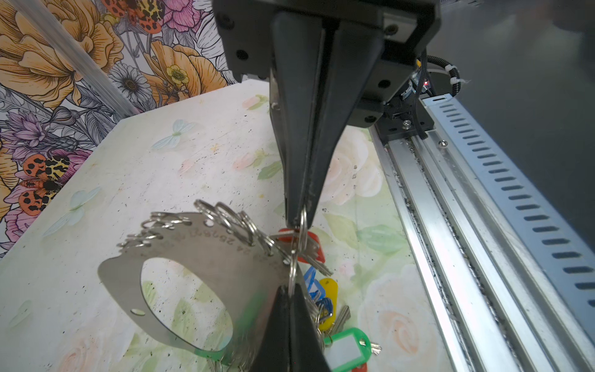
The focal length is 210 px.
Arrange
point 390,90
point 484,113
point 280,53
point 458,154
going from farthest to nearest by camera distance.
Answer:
point 484,113
point 458,154
point 390,90
point 280,53

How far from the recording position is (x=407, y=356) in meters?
0.164

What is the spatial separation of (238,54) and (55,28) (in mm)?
807

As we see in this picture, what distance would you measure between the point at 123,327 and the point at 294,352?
29.3 cm

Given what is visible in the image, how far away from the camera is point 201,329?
0.715 feet

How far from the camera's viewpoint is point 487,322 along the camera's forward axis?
0.164m

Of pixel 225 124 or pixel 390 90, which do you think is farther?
pixel 225 124

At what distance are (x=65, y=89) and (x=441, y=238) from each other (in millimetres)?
909

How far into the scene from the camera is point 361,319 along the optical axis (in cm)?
18.5

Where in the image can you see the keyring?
[225, 254]

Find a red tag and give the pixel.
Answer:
[319, 255]

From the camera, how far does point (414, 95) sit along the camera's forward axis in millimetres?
321

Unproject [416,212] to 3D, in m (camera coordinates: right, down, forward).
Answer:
(0.141, 0.035, 0.233)

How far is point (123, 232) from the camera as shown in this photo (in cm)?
34.6

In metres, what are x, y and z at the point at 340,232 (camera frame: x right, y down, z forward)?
(0.058, 0.057, 0.240)

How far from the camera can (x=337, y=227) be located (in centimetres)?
24.4

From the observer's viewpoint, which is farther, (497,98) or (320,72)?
(497,98)

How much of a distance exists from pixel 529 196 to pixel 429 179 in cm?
8.3

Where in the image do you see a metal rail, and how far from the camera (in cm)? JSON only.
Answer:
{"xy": [451, 225], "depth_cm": 22.0}

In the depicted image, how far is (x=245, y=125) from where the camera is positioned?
0.437 metres
